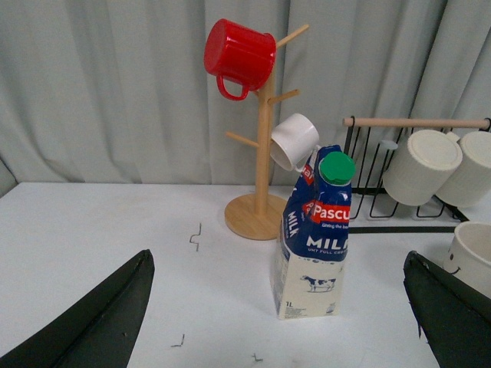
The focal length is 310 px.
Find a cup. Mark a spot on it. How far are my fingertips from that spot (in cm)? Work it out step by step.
Where the fingertips would meet: at (272, 253), depth ≈ 10.2 cm
Cup: at (239, 53), depth ≈ 35.6 cm
Forward = object depth - fingertip depth = 35.6 - 10.2 = 25.4 cm
Right of the fingertips ≈ -1.6 cm
Down from the fingertips ≈ -17.9 cm
Distance = √(forward² + right² + down²) = √(25.4² + (-1.6)² + (-17.9)²) = 31.1 cm
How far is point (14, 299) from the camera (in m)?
0.390
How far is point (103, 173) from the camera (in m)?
0.611
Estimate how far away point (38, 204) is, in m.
0.568
